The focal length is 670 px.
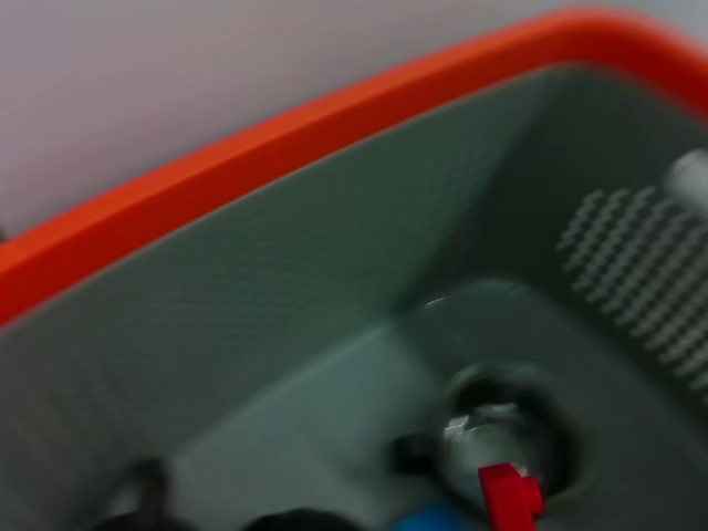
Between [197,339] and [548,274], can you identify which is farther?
[548,274]

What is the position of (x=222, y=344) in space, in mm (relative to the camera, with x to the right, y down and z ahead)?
(-56, 34, 307)

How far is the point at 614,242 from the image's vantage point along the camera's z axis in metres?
0.36

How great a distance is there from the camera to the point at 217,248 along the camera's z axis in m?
0.25

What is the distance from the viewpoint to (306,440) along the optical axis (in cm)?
36.2

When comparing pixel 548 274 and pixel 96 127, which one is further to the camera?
pixel 548 274

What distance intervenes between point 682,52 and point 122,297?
0.24 m

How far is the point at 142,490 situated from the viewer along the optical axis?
1.056 ft

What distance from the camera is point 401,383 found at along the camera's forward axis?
38.4 cm

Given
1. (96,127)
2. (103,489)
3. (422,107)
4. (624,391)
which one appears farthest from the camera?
(624,391)

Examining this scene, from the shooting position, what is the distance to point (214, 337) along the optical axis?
29.8 cm

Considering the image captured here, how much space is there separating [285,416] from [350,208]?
0.451 feet

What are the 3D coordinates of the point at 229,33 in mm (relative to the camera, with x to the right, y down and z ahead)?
(-40, -81, 233)

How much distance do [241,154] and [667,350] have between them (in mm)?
270

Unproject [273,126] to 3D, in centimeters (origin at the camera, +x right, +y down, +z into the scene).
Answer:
(-2.5, -4.9, 23.3)

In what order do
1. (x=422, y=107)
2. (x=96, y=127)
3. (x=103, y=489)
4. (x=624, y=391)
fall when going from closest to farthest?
1. (x=96, y=127)
2. (x=422, y=107)
3. (x=103, y=489)
4. (x=624, y=391)

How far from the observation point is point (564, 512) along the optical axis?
35.2 centimetres

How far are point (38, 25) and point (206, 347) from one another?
0.498 feet

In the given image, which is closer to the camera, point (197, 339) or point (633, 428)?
point (197, 339)

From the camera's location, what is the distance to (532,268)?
0.41 meters

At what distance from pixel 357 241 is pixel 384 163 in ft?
0.16

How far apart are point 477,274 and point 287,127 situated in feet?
0.72

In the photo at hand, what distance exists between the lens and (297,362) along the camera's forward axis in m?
0.37
